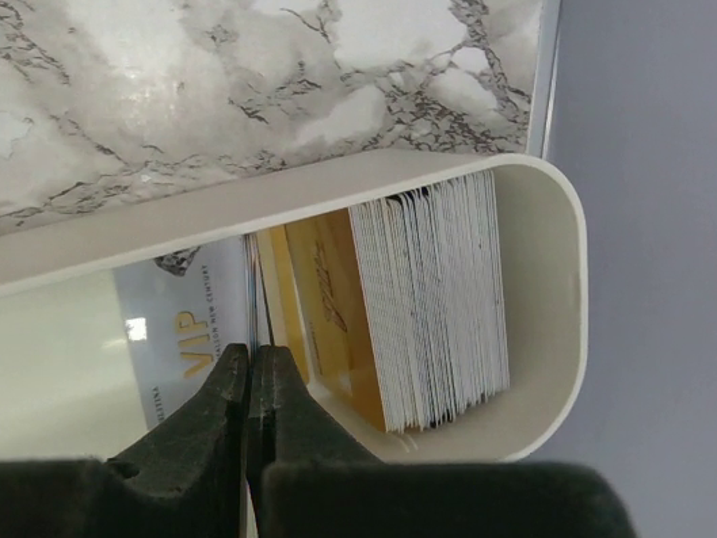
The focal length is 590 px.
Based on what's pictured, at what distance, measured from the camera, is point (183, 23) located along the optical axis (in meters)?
0.198

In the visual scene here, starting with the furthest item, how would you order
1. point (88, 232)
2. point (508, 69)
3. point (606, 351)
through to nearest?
1. point (606, 351)
2. point (508, 69)
3. point (88, 232)

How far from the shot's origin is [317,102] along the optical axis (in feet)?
0.743

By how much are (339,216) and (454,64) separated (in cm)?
10.3

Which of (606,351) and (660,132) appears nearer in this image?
(660,132)

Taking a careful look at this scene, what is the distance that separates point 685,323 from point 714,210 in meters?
0.051

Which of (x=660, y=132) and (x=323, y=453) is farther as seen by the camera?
(x=660, y=132)

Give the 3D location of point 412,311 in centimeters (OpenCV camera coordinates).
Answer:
(1.7, 1.4, 19.9)

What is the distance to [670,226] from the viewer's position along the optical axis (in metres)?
0.277

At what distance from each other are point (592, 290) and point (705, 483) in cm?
9.6

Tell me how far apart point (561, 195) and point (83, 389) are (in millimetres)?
180

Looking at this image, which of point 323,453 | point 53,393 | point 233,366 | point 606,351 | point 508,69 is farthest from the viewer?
point 606,351

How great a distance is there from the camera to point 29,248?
16.4 cm

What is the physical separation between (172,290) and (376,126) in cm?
10.4

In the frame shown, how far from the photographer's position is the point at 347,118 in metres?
0.233

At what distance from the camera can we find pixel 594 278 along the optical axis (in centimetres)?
30.7

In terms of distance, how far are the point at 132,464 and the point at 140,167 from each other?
0.497 ft

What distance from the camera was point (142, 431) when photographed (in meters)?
0.221

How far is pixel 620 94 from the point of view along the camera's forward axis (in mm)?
283

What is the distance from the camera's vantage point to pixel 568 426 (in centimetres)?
33.2

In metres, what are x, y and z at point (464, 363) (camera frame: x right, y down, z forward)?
(0.037, 0.034, 0.213)

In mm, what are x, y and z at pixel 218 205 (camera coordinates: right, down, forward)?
(-45, -20, 185)

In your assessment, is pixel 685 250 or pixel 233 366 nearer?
pixel 233 366
